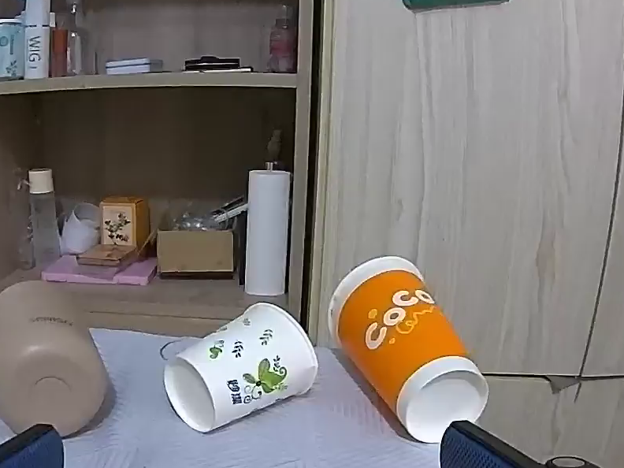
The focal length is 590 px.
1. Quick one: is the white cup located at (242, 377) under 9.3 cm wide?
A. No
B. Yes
B
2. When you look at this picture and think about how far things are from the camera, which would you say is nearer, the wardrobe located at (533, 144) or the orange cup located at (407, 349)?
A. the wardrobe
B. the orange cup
B
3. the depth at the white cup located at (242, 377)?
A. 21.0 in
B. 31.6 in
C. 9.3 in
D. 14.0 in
D
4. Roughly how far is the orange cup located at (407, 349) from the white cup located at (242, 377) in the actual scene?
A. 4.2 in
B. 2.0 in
A
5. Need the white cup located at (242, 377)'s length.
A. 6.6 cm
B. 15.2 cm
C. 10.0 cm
C
